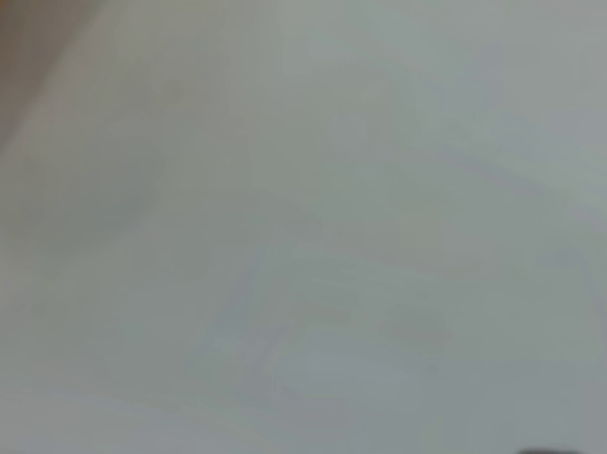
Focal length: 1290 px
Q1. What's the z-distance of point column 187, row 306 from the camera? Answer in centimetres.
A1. I'd say 46.7 centimetres.

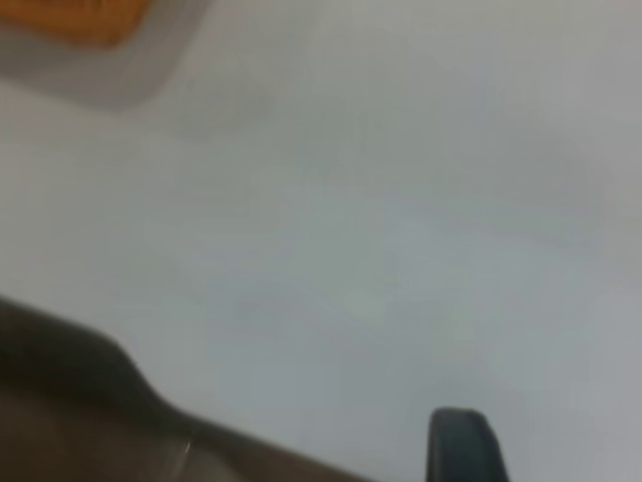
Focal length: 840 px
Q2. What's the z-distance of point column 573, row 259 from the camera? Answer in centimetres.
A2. I'd say 47.4 centimetres.

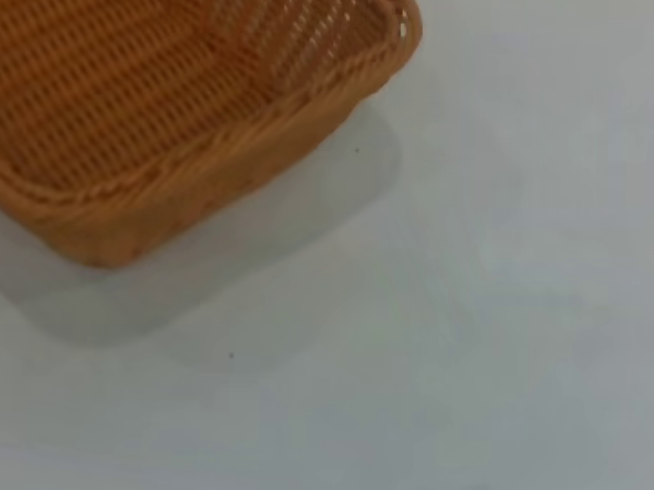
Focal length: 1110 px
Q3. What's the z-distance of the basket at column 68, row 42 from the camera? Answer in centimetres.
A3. I'd say 55.0 centimetres.

